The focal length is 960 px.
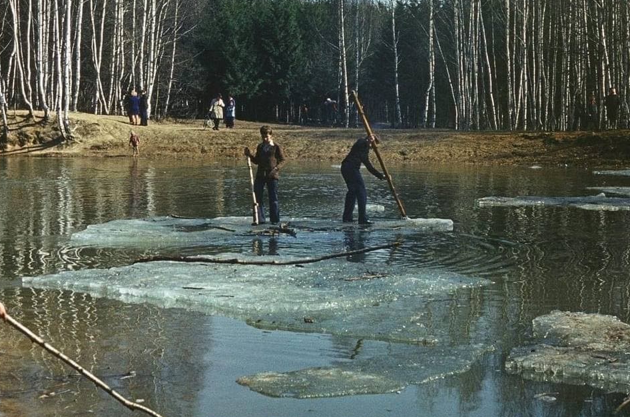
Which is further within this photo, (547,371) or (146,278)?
(146,278)

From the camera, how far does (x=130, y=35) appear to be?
54331 millimetres

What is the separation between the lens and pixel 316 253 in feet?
45.8

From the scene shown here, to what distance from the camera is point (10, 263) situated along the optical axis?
42.4 feet

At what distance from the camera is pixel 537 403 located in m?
6.89

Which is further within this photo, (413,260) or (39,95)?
(39,95)

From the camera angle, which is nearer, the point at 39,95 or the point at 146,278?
the point at 146,278

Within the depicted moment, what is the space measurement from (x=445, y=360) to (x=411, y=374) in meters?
0.50

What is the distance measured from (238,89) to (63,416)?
195 feet

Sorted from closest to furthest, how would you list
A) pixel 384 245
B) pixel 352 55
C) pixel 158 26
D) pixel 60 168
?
1. pixel 384 245
2. pixel 60 168
3. pixel 158 26
4. pixel 352 55

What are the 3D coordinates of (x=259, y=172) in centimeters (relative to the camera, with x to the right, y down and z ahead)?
(-101, -65, 1735)

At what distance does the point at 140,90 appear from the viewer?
4487 cm

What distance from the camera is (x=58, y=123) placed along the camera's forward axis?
40.3 metres

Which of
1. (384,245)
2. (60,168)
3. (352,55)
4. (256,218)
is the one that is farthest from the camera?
(352,55)

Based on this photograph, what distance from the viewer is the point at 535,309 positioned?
33.1 ft

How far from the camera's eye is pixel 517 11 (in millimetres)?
44990

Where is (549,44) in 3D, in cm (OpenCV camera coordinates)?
(1173, -823, 4764)

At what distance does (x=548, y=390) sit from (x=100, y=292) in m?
5.61

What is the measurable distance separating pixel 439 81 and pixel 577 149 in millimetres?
41501

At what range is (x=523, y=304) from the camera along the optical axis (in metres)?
10.4

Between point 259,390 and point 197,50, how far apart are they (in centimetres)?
6116

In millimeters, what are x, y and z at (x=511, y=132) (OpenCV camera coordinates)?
(8391, -3233, 40791)

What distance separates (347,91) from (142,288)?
48.5m
